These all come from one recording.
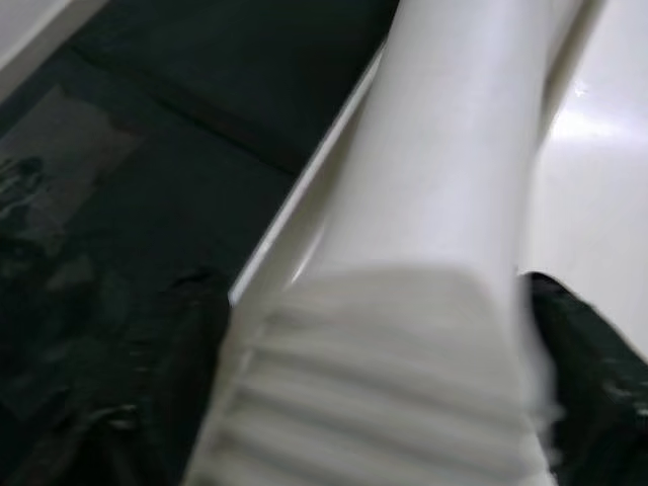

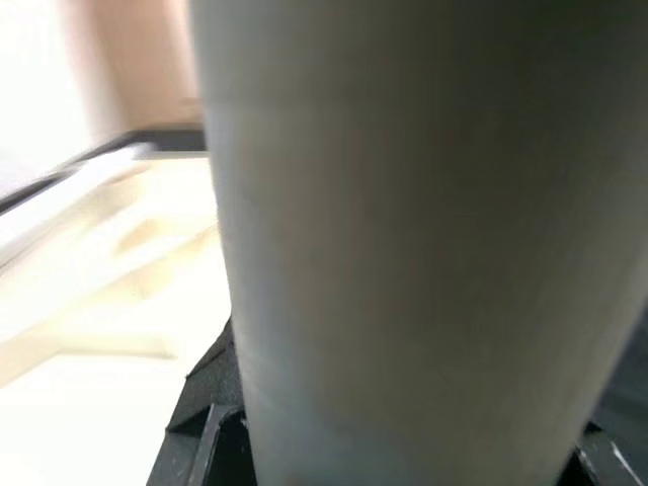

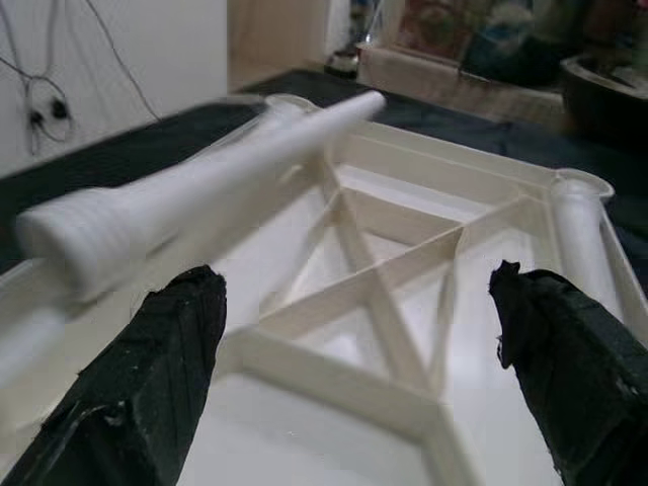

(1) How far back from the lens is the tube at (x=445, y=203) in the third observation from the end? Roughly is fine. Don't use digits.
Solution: eighty-six millimetres
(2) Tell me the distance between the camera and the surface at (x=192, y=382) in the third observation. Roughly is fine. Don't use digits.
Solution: eighty-one millimetres
